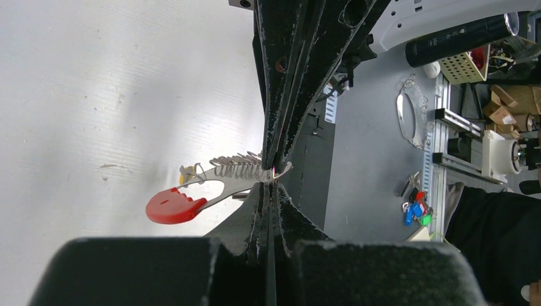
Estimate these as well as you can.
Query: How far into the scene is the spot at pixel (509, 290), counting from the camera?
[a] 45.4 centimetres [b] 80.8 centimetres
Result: [b]
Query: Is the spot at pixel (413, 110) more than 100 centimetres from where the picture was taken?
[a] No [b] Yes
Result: [a]
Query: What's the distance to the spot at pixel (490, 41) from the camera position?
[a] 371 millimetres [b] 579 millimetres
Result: [b]
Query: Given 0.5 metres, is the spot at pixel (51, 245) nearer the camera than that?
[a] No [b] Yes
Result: [b]
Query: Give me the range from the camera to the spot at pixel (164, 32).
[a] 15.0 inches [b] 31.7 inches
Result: [a]
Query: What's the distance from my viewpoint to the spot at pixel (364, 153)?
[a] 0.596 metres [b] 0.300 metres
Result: [a]
